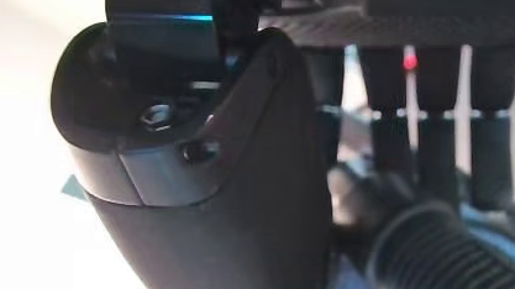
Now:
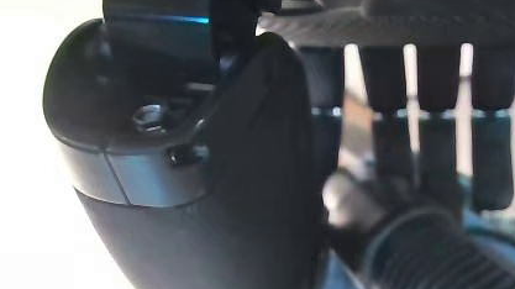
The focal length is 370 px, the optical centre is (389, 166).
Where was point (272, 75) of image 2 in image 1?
on the gripper
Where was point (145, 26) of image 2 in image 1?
on the gripper
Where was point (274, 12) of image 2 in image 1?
on the gripper
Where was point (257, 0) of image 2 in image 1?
on the gripper
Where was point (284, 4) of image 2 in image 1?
on the gripper
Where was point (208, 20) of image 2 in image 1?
on the gripper
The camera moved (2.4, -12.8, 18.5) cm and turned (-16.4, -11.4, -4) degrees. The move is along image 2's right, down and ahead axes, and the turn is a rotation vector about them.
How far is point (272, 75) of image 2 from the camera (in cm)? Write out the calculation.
In image 1: it moves with the camera, so can't triangulate
Depth ≈ 6.2 cm
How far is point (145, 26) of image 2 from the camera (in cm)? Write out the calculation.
In image 1: it moves with the camera, so can't triangulate
Depth ≈ 5.0 cm
